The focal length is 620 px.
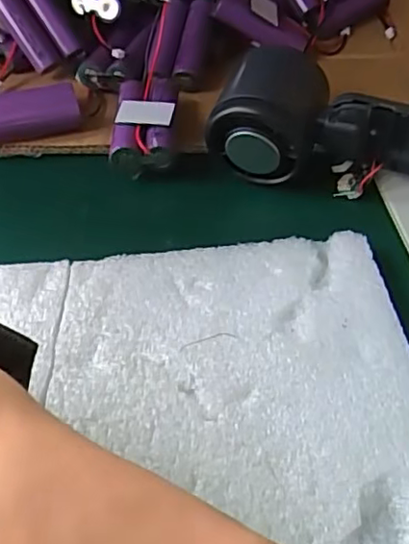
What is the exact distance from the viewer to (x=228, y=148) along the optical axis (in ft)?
1.067

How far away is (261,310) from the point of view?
0.268 metres

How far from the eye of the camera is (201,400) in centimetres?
24.2

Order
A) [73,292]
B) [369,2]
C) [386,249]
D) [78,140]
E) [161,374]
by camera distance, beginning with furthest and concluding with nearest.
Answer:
1. [369,2]
2. [78,140]
3. [386,249]
4. [73,292]
5. [161,374]

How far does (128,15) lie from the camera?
0.430 metres

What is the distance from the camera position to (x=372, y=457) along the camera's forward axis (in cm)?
22.2

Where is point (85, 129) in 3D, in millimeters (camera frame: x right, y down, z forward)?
(-71, -85, 371)

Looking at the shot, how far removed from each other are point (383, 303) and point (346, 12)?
0.265m

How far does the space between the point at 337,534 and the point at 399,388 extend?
0.061 meters

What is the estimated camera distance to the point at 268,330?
261 millimetres

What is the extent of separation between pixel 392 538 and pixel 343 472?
1.01 inches

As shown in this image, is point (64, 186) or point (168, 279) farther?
point (64, 186)

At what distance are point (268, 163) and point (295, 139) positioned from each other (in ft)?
0.063

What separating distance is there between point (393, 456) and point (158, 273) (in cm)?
12.8

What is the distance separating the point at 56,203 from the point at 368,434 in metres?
0.244

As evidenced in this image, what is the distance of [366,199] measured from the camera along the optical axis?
339 mm

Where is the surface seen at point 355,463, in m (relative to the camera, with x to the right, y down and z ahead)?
(0.054, 0.068, 0.221)

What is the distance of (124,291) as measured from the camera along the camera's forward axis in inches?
11.05

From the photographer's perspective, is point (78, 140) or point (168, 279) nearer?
point (168, 279)

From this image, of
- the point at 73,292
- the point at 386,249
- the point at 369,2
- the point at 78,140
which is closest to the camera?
the point at 73,292

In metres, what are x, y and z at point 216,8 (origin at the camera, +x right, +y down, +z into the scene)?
(0.007, -0.170, 0.396)

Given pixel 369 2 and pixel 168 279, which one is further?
pixel 369 2

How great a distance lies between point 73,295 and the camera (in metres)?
0.279
